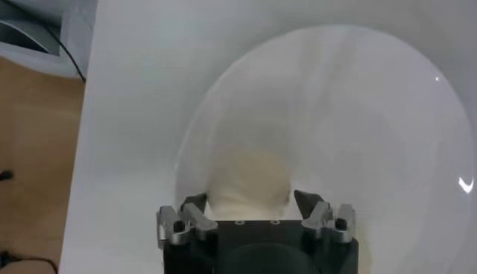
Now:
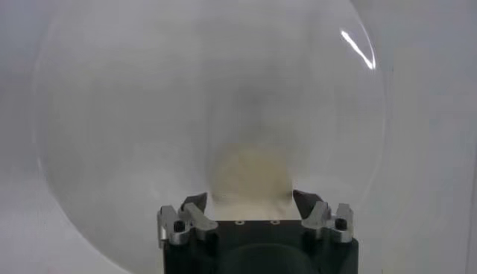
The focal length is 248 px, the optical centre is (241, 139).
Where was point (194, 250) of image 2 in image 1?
on the gripper
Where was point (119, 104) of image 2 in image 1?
[236, 159]
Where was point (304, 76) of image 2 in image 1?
[397, 157]
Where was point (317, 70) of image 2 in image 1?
[410, 153]
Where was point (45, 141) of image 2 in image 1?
[176, 184]
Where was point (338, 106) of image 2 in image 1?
[423, 189]
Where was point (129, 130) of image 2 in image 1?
[238, 182]
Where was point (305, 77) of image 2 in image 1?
[398, 157]
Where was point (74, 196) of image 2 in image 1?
hidden
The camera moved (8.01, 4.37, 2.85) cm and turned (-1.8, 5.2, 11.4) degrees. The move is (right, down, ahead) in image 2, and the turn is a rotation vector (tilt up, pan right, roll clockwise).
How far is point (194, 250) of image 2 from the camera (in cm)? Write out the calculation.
In image 1: it moves with the camera, so can't triangulate
Depth by eye ≈ 13.9 cm
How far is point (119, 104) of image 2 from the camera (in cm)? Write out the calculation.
In image 1: (236, 159)
Lens distortion: small
With the camera's turn undone = (236, 159) rotated by (1.8, -5.2, -11.4) degrees = (217, 154)
Shift in x = 217 − 119 = 98 px
Pixels from centre = 217 − 241 = -24 px
Depth = (focal length × move right − pixels from centre × move ahead) ÷ shift = (248 × 8.01 − (-24) × 2.85) ÷ 98 = (1986.48 − (-68.4)) ÷ 98 = 2054.88 ÷ 98 = 21.0 cm
